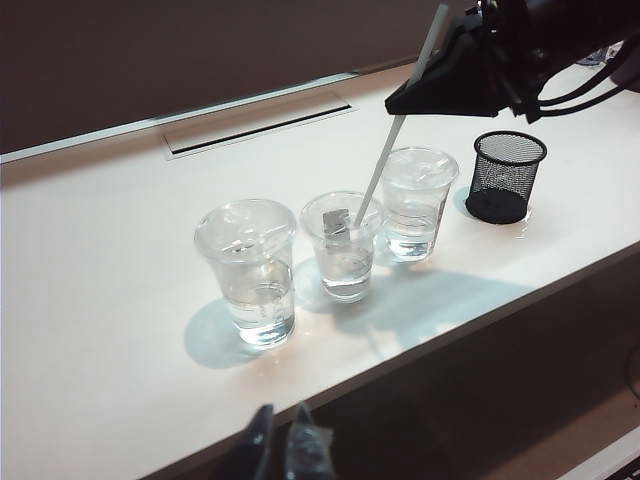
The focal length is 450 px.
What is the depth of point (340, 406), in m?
1.18
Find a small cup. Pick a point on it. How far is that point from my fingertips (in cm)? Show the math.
Where the fingertips would meet: pixel (284, 423), depth ≈ 9.5 cm
Small cup: pixel (343, 247), depth ≈ 46.8 cm
Forward = object depth − fingertip depth = 46.8 − 9.5 = 37.3 cm
Right of the fingertips ≈ 2.5 cm
Down from the fingertips ≈ -3.1 cm
Total distance = √(forward² + right² + down²) = √(37.3² + 2.5² + (-3.1)²) = 37.5 cm
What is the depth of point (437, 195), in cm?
51.6
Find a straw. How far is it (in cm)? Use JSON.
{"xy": [432, 42], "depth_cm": 34.5}
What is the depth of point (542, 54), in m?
0.33
